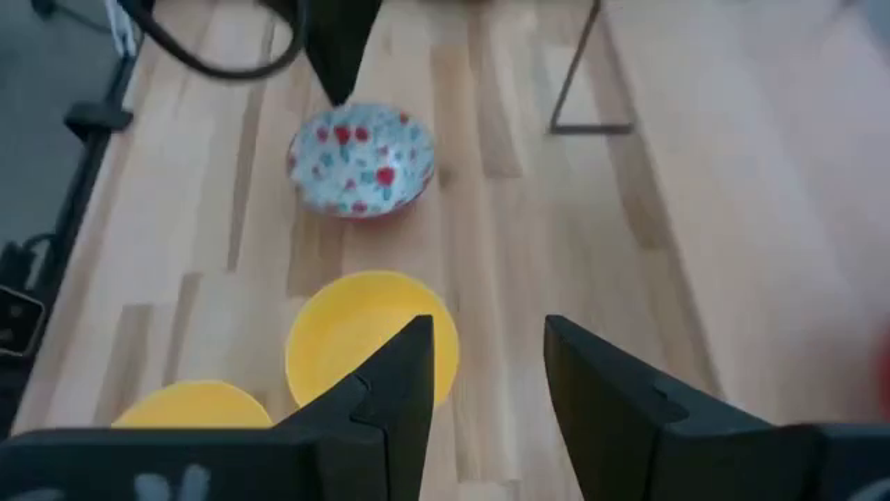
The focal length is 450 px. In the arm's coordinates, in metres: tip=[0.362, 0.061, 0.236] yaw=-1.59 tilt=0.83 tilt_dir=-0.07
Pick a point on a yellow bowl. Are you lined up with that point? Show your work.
Yellow bowl: at (366, 305)
Spot straight below the gripper: (439, 431)
Offset right in the image ≈ -0.060 m
Offset up in the image ≈ 0.092 m
Image right, in the arm's axes = (cos(yaw), sin(yaw)) = (cos(-1.59), sin(-1.59)) = (-0.019, -1.000)
Image up, in the arm's axes = (-sin(yaw), cos(yaw)) = (1.000, -0.019)
Move = offset right × image right + offset up × image up = -0.060 × (-0.019, -1.000) + 0.092 × (1.000, -0.019) = (0.093, 0.058) m
New position = tip + move = (0.362, 0.061) + (0.093, 0.058) = (0.455, 0.119) m
Distance to move = √(0.093² + 0.058²) = 0.110 m
Lined up (within 0.02 m)? 0.110 ≥ 0.02, so no
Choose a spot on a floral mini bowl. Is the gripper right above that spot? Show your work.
Floral mini bowl: at (359, 155)
Spot straight below the gripper: (439, 431)
Offset right in the image ≈ -0.073 m
Offset up in the image ≈ 0.219 m
Image right, in the arm's axes = (cos(yaw), sin(yaw)) = (cos(-1.59), sin(-1.59)) = (-0.019, -1.000)
Image up, in the arm's axes = (-sin(yaw), cos(yaw)) = (1.000, -0.019)
Move = offset right × image right + offset up × image up = -0.073 × (-0.019, -1.000) + 0.219 × (1.000, -0.019) = (0.220, 0.069) m
New position = tip + move = (0.362, 0.061) + (0.220, 0.069) = (0.582, 0.130) m
Distance to move = √(0.220² + 0.069²) = 0.231 m
Lined up (within 0.02 m)? 0.231 ≥ 0.02, so no
